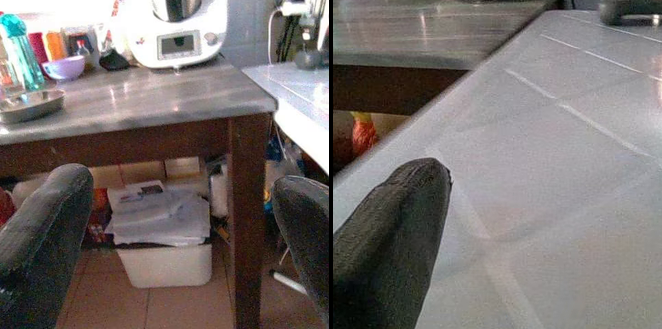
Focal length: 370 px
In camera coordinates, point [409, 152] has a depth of 224 mm.
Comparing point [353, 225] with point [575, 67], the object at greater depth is point [575, 67].
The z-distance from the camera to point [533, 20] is 660 mm.
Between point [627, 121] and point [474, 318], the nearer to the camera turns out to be point [474, 318].
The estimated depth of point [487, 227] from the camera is 161 mm.
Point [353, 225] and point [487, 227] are 96 mm apart.
